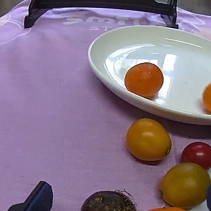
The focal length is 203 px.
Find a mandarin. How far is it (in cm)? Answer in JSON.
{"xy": [144, 79], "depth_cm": 21.3}
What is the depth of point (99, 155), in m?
0.185
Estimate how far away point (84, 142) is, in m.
0.191
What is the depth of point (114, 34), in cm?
30.7
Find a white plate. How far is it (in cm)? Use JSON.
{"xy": [174, 32], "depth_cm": 34.8}
